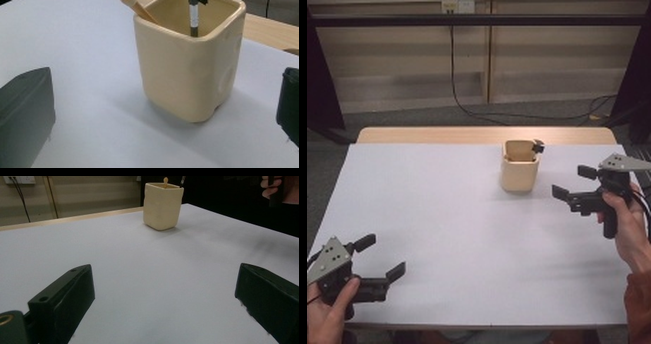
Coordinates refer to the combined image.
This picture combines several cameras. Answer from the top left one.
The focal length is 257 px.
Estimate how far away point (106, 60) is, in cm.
36.1
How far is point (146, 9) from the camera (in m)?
0.24
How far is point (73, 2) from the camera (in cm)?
51.6
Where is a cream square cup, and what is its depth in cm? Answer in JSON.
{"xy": [188, 61], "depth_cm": 20.6}
